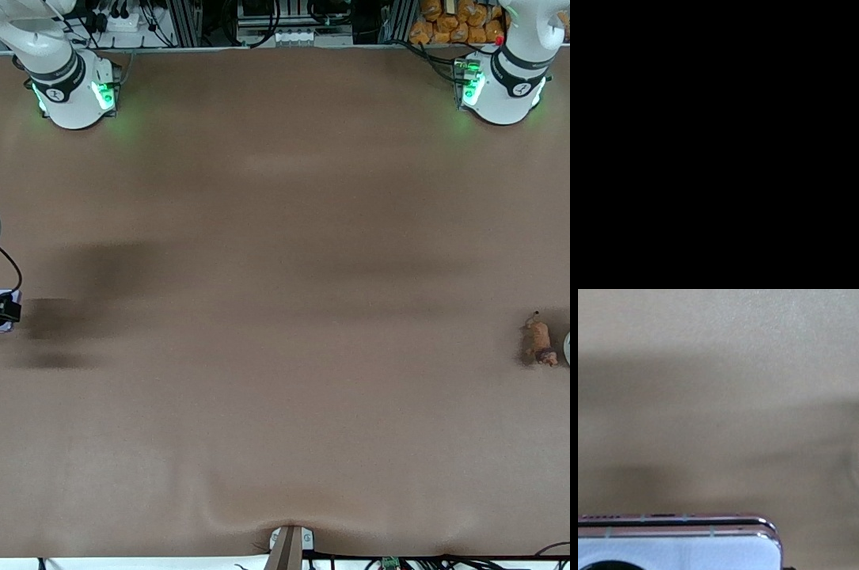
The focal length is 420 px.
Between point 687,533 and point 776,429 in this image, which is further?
point 776,429

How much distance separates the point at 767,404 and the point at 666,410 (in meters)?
0.05

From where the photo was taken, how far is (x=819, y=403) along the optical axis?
0.23 m

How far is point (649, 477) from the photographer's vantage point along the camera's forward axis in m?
0.23

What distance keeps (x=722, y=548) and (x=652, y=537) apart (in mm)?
21

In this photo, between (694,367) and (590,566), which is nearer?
(590,566)

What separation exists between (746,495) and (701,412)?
0.05 m

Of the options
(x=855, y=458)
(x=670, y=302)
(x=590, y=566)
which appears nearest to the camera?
(x=590, y=566)

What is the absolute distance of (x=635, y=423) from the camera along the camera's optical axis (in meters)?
0.22

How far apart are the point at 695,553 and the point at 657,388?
4.57 inches

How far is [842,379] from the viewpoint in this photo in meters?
0.23

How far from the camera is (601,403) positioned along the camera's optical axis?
221 millimetres

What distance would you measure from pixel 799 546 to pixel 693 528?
137 mm

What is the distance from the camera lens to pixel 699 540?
4.86 inches

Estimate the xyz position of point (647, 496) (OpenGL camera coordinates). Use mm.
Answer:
(-40, -38, -233)

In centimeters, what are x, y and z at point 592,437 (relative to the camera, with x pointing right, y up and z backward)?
(-6.8, -0.4, -22.4)

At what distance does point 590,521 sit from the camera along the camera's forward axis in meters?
0.13

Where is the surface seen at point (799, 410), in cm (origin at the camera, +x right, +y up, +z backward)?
(4.4, 1.1, -22.9)

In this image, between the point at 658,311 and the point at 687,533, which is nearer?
the point at 687,533

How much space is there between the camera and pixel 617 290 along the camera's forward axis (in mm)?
209

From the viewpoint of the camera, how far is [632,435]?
8.88 inches

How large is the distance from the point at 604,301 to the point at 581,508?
113 mm

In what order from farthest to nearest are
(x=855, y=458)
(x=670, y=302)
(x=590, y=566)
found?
(x=855, y=458) > (x=670, y=302) > (x=590, y=566)
